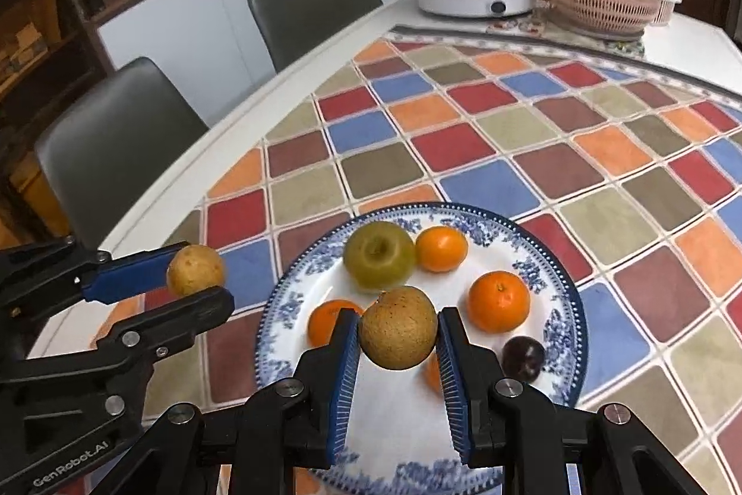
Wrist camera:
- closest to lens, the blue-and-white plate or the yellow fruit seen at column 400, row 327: yellow fruit
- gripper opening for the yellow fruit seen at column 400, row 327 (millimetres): 24
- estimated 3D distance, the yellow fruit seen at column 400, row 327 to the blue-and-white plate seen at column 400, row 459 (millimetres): 120
